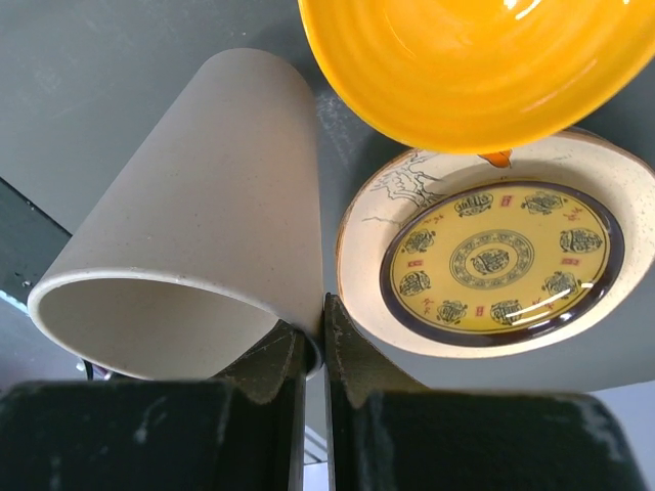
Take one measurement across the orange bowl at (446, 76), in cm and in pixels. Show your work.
Real size ~ 10.8 cm
Edges: (325, 76), (634, 76)
Apparent size = 634 - 325 = 309 px
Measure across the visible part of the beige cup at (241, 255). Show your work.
Real size ~ 7.5 cm
Edges: (125, 168), (321, 314)
Apparent size = sqrt((321 - 125)**2 + (314 - 168)**2) = 244 px
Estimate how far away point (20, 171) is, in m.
0.283
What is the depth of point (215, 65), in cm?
16.8
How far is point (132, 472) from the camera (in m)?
0.030
